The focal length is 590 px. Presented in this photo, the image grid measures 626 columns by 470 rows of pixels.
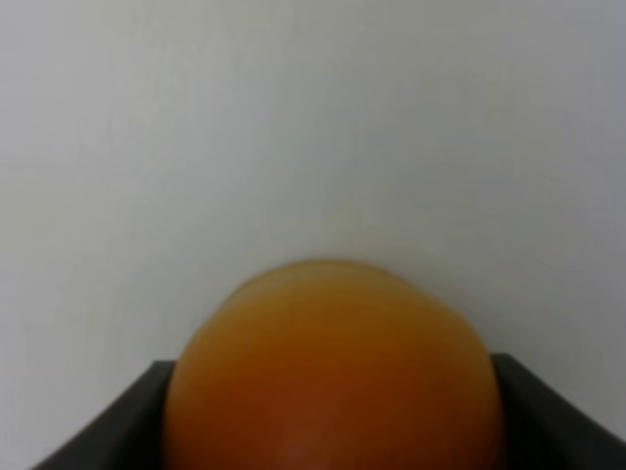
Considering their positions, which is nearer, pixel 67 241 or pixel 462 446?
pixel 462 446

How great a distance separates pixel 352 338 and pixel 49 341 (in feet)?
0.255

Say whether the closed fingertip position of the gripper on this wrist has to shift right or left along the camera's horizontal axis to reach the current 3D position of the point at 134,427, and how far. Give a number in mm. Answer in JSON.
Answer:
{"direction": "left", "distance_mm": 34}

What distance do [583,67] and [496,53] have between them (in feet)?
0.058

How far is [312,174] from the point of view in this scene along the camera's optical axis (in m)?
0.123

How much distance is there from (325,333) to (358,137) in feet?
0.152

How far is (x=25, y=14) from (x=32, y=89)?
0.014m

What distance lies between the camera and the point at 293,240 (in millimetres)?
128

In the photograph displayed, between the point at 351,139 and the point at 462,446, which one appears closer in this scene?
the point at 462,446

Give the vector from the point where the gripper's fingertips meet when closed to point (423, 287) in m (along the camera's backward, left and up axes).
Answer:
(-0.011, -0.020, 0.020)

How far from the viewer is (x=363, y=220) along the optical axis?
126mm

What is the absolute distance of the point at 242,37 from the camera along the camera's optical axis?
0.381 feet

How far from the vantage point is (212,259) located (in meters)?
0.129

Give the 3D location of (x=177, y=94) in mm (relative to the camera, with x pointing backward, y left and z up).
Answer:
(-119, 27, 29)

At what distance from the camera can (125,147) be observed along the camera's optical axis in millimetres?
122

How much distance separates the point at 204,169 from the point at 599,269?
0.286 ft

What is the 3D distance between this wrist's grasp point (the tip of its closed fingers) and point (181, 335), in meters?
0.038

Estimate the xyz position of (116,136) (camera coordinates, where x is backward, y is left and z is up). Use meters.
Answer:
(-0.121, 0.040, 0.021)

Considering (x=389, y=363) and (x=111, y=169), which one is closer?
(x=389, y=363)

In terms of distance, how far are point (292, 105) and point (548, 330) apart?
7.5 centimetres

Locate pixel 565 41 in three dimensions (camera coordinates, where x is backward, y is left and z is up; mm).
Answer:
(-117, -50, 39)

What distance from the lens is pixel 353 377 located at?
0.088 meters

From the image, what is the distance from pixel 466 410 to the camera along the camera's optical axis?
9.3 cm

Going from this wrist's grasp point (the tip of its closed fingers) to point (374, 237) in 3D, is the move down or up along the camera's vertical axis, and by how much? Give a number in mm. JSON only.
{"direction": "up", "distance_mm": 31}

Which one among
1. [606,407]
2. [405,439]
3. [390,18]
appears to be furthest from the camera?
[606,407]

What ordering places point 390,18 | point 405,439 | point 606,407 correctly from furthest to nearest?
point 606,407
point 390,18
point 405,439

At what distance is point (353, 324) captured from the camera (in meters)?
0.095
